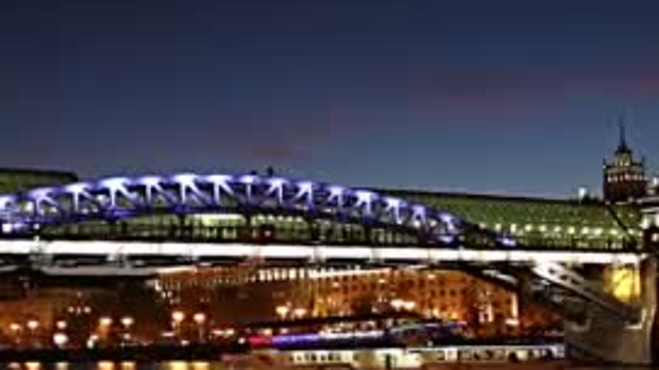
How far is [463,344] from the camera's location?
79499 mm

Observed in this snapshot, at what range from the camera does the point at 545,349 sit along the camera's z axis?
67.9 meters

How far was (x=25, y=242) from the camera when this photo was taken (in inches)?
2683

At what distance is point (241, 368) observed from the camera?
66199mm

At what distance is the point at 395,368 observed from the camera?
209 ft

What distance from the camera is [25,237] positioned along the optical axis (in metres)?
68.8

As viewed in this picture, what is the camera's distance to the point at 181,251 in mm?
73332
